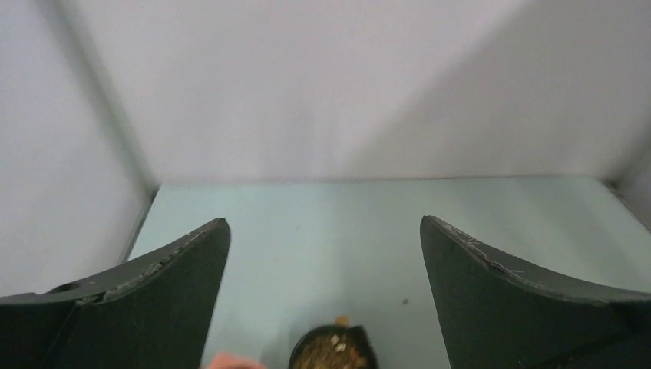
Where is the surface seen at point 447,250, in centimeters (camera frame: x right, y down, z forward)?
(4.2, 2.3, 11.6)

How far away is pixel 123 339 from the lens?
7.2 centimetres

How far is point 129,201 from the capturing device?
0.748 m

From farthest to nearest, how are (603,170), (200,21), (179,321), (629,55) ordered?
1. (603,170)
2. (629,55)
3. (200,21)
4. (179,321)

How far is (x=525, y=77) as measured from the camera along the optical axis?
670 millimetres

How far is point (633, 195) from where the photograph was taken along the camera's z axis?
0.802 meters

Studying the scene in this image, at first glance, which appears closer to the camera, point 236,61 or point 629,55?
point 236,61

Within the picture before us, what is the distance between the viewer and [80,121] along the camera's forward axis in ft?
1.956

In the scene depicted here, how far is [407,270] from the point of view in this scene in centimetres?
65.3

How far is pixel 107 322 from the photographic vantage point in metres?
0.067

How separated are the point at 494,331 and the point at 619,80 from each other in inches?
34.46

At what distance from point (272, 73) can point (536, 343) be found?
0.621m

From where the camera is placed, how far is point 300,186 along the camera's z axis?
32.19 inches

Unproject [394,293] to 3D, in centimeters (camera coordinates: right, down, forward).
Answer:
(12.4, 20.2, 61.6)

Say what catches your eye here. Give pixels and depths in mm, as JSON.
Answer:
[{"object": "kibble", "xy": [335, 354], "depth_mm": 489}]

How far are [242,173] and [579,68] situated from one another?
2.474ft

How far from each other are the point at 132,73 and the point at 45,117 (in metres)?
0.153

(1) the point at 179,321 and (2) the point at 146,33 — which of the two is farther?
(2) the point at 146,33
